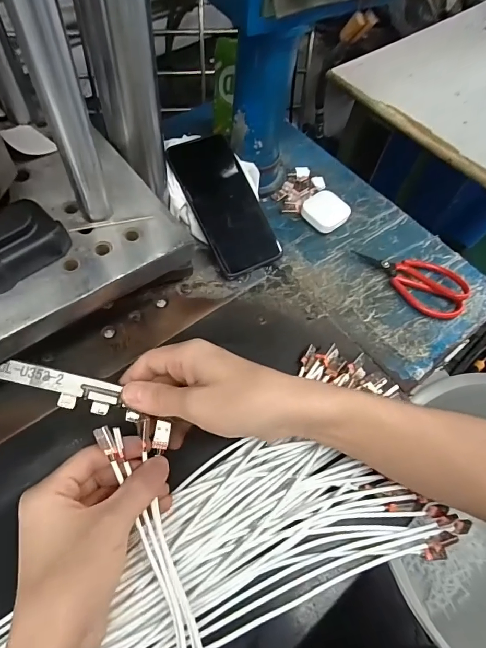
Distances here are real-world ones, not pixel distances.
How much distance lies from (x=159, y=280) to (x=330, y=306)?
186mm

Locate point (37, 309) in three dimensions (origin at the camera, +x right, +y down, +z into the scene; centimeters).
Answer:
(-13.8, -1.0, 26.3)

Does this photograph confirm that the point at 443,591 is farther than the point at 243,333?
Yes

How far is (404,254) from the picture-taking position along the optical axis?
471mm

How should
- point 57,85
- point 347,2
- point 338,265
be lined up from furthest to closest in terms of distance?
1. point 338,265
2. point 347,2
3. point 57,85

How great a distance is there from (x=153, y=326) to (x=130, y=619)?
23.5 centimetres

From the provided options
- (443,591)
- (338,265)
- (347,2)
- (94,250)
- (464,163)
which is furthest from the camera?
(443,591)

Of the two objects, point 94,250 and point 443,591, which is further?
point 443,591

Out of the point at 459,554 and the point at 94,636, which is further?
the point at 459,554

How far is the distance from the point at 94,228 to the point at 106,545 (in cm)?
21.8

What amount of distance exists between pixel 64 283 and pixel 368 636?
503mm

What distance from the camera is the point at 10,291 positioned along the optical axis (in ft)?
0.87

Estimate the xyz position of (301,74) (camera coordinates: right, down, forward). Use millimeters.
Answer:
(205, -872, 1366)

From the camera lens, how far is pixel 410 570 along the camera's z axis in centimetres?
106.1

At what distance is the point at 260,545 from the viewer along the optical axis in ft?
0.99

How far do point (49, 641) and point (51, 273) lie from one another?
0.21 metres

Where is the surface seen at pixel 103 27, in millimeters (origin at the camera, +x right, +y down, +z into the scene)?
(-99, -209, 271)

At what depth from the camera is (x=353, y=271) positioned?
453 millimetres

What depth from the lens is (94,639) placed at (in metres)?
0.23

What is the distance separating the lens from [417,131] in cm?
67.9

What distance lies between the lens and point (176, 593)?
272 millimetres

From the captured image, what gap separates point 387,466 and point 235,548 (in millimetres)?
134

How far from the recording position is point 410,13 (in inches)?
38.58
